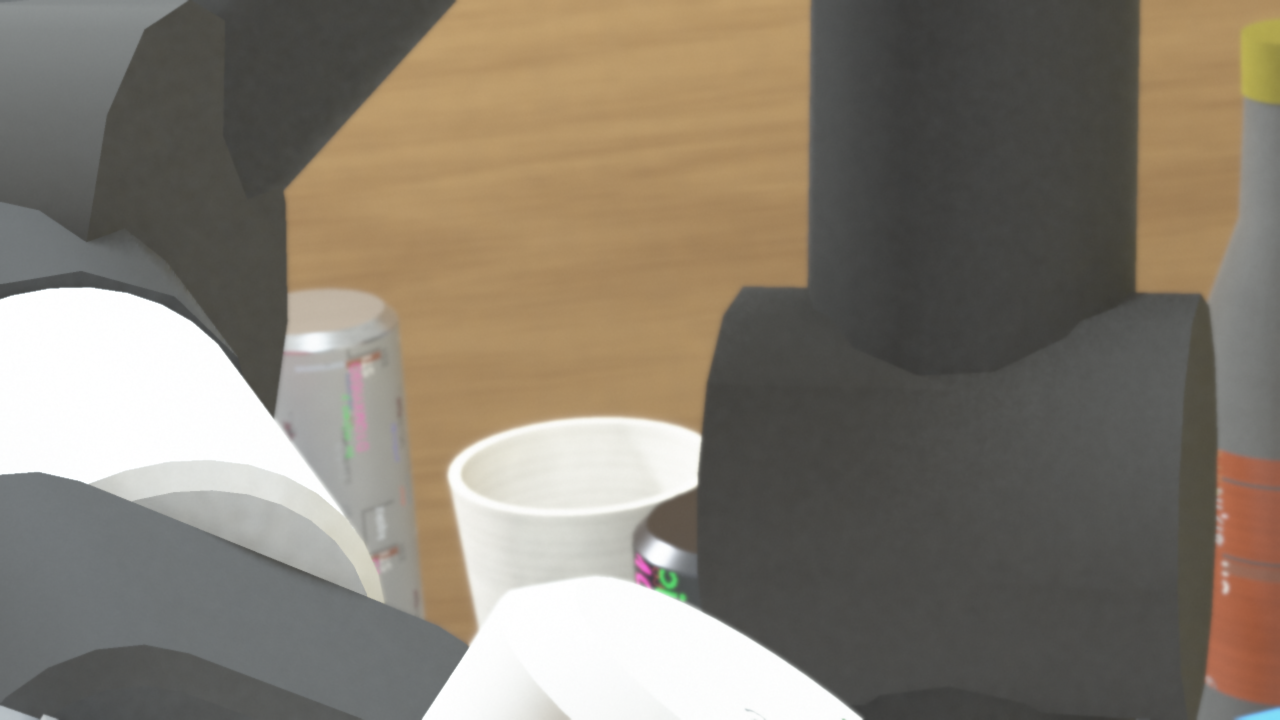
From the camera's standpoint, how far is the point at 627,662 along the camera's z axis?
0.385 meters

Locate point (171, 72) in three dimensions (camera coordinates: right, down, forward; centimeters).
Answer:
(-7.3, -4.5, 57.1)

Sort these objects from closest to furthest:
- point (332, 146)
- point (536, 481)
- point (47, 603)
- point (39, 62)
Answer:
point (47, 603) < point (39, 62) < point (536, 481) < point (332, 146)

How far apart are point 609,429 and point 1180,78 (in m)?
0.497

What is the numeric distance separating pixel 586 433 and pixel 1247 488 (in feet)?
0.658

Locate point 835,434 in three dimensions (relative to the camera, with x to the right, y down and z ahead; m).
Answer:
(0.040, 0.015, 0.739)

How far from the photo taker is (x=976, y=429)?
733 mm

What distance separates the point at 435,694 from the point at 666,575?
0.490 metres

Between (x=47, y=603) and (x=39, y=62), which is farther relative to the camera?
(x=39, y=62)

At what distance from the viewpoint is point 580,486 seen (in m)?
1.100

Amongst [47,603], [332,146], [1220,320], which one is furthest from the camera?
[332,146]

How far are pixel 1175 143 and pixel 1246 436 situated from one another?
515mm

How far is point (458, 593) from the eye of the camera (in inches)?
60.95

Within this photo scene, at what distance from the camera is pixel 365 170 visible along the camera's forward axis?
148.4 centimetres

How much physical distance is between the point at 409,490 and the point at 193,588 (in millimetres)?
695

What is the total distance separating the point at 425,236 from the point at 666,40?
0.128m

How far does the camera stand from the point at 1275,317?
39.83 inches

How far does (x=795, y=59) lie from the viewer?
1490mm

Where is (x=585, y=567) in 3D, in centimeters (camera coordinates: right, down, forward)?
(-1.5, 5.9, 103.2)

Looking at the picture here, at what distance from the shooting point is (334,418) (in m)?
1.123

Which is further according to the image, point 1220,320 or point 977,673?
point 1220,320

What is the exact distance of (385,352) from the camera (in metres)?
1.129
